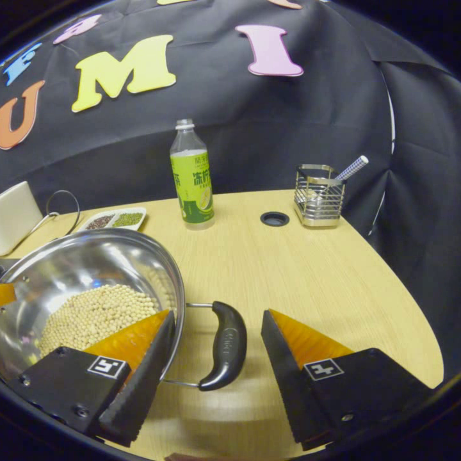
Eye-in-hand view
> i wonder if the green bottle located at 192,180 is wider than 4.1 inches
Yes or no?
No
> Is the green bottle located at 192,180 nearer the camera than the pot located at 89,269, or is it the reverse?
The pot, I think.
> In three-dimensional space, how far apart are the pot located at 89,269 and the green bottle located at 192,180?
Just about 0.216 meters.
